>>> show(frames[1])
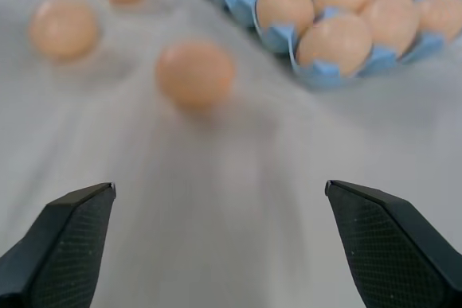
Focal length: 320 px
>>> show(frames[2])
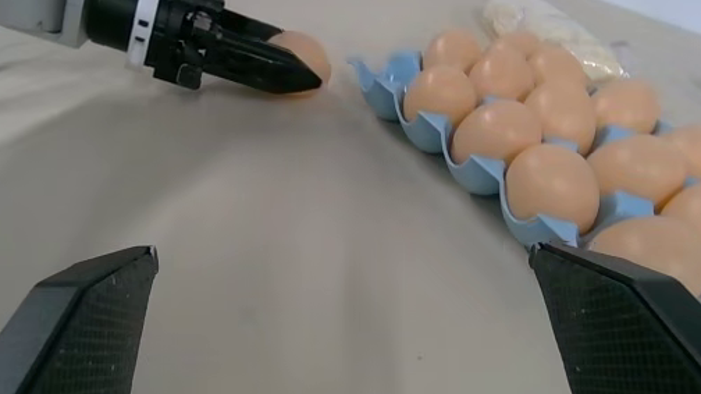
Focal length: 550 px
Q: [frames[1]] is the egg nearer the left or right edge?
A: Right.
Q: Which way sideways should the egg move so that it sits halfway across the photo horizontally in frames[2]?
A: Left.
